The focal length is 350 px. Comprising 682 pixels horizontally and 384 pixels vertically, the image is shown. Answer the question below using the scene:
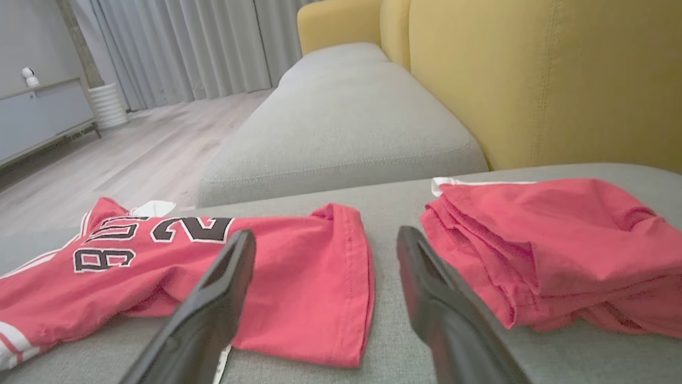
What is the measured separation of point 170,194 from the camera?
1.510 m

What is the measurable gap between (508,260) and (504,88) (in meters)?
0.469

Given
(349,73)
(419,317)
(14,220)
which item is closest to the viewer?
(419,317)

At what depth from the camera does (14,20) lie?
2.519 m

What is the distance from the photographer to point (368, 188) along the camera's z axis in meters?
0.444

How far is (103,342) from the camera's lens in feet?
0.799

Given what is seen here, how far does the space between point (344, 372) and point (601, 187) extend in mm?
237

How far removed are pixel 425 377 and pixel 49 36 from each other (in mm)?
3902

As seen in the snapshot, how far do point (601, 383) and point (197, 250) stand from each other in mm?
289

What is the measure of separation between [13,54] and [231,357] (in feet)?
11.466

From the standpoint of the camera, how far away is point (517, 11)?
539mm

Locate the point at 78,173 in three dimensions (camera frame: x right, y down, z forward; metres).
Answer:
(-1.587, -0.117, 2.024)

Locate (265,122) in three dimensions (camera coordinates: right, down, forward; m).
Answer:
(-0.190, -0.173, 0.879)

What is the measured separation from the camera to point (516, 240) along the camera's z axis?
0.201 metres

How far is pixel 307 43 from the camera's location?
2.781m

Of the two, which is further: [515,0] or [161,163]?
[161,163]

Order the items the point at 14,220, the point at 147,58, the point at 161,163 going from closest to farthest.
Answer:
1. the point at 14,220
2. the point at 161,163
3. the point at 147,58

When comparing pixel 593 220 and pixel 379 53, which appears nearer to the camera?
pixel 593 220

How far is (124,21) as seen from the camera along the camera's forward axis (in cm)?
345.9

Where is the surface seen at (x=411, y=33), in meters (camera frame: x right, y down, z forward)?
(0.283, -0.633, 1.459)

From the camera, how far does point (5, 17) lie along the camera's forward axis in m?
2.434

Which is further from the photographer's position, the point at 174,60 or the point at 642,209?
the point at 174,60

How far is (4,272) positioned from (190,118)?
2886 mm
